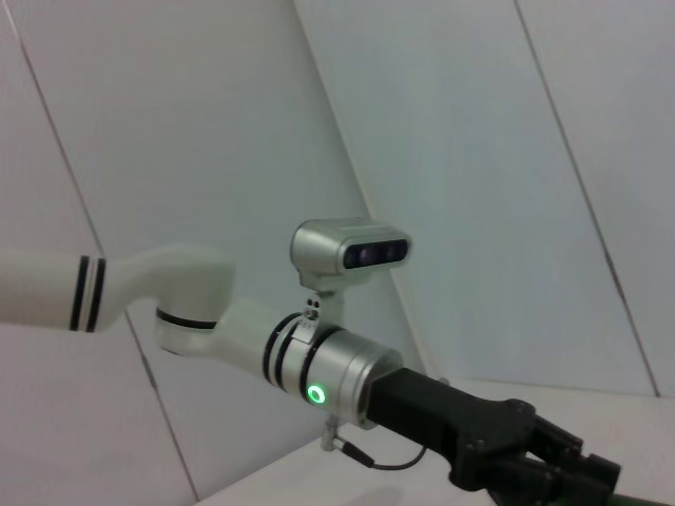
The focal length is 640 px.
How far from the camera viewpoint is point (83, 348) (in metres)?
0.842

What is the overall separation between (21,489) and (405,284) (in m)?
0.595

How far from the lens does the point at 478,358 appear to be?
2.985 feet

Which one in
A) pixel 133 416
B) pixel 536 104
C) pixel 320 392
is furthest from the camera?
pixel 133 416

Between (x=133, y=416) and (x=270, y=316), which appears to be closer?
(x=270, y=316)

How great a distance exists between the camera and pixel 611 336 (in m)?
0.671

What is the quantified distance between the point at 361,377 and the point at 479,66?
409 millimetres

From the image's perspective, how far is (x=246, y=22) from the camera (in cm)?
98.4

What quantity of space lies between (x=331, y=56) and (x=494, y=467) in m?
0.740

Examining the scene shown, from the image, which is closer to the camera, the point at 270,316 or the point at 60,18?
the point at 270,316

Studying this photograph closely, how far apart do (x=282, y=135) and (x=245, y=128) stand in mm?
58

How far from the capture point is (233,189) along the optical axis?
951 millimetres

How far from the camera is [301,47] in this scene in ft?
3.332

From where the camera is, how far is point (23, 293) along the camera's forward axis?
0.484 meters

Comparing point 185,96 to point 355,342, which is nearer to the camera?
point 355,342

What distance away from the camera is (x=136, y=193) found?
89.5 cm

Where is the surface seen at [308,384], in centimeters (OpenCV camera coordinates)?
(-2.6, 9.6, 47.4)

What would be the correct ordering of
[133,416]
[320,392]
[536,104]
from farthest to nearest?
[133,416], [536,104], [320,392]

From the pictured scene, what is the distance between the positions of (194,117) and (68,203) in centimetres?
21.6

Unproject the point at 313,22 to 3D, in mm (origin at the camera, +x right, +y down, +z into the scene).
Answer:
(-47, -358, 988)

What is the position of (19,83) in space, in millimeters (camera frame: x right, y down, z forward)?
(-428, -226, 850)

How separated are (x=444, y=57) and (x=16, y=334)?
2.062 feet

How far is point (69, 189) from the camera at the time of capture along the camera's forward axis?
860mm
